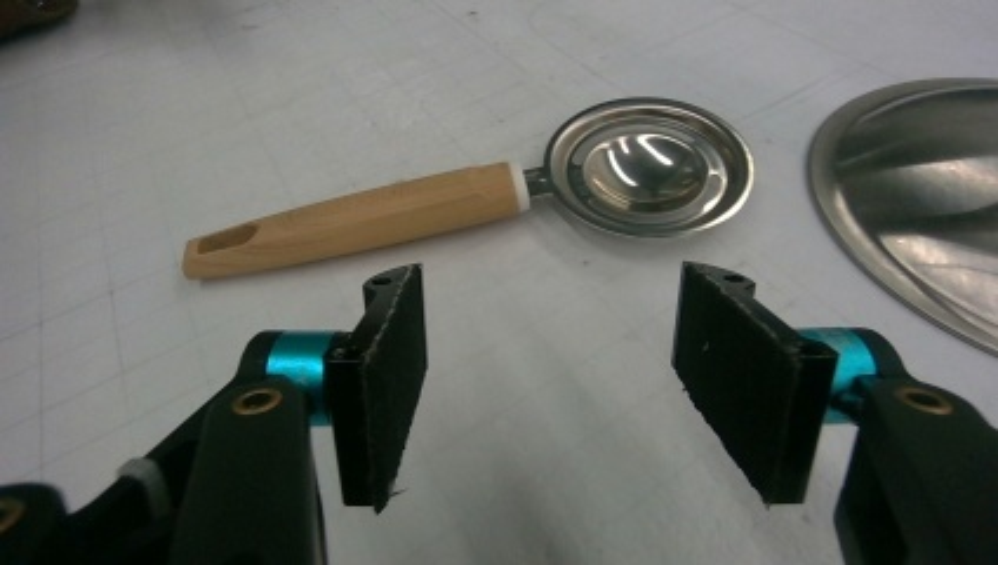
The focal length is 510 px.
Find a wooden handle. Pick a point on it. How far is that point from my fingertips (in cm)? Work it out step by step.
Where the fingertips would meet: at (538, 311), depth ≈ 11.2 cm
Wooden handle: at (417, 208), depth ≈ 17.5 cm
Forward = object depth - fingertip depth = 17.5 - 11.2 = 6.3 cm
Right of the fingertips ≈ -3.6 cm
Down from the fingertips ≈ -3.2 cm
Straight-line distance = sqrt(forward^2 + right^2 + down^2) = sqrt(6.3^2 + (-3.6)^2 + (-3.2)^2) = 7.9 cm
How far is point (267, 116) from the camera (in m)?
0.246
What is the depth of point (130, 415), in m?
0.152
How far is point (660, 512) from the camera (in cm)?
12.3
